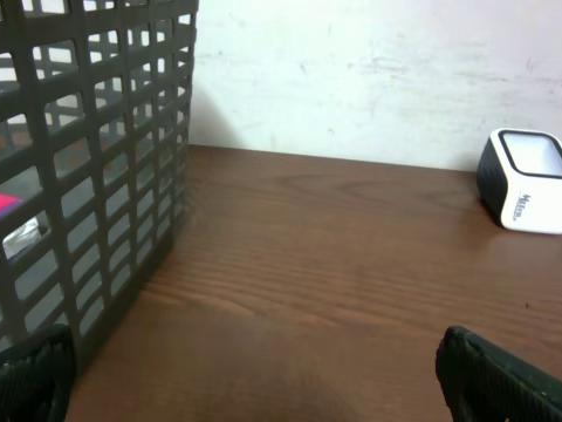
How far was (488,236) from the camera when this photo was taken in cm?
45.5

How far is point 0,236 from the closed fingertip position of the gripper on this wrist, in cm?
11.7

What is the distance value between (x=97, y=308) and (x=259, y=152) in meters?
0.406

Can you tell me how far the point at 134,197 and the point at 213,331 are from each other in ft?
0.417

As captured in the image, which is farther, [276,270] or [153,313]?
[276,270]

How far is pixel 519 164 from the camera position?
466mm

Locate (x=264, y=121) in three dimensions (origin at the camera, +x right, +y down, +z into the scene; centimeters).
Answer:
(-2.7, -13.8, 58.9)

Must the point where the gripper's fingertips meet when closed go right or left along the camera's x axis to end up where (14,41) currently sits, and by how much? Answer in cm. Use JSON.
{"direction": "left", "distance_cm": 8.9}

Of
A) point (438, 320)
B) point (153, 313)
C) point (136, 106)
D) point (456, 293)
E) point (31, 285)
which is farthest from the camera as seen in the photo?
point (456, 293)

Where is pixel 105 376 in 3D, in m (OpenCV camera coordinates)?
(-0.125, 0.118, 0.261)

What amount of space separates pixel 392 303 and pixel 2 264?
30.0cm

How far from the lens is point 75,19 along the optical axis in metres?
0.158

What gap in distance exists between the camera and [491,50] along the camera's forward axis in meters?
0.520

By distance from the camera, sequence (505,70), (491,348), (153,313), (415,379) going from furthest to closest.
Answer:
(505,70)
(153,313)
(415,379)
(491,348)

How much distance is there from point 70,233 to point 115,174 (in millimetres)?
63

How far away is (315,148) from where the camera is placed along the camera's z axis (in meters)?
0.606

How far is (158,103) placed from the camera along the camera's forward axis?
0.257 m

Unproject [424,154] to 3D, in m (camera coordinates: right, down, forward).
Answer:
(0.219, -0.087, 0.600)

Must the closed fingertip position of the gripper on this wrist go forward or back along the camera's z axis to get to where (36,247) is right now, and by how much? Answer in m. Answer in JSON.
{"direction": "forward", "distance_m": 0.072}

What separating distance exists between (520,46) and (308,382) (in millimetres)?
507

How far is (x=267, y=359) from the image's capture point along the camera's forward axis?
288 mm

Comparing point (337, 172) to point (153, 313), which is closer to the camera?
point (153, 313)

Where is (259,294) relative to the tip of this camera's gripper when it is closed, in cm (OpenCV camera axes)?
(-1.3, 4.2, 25.0)

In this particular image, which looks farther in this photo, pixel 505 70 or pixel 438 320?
pixel 505 70

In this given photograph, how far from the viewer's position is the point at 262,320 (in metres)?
0.319

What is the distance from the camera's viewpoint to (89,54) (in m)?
0.175

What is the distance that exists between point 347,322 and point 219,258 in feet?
0.455
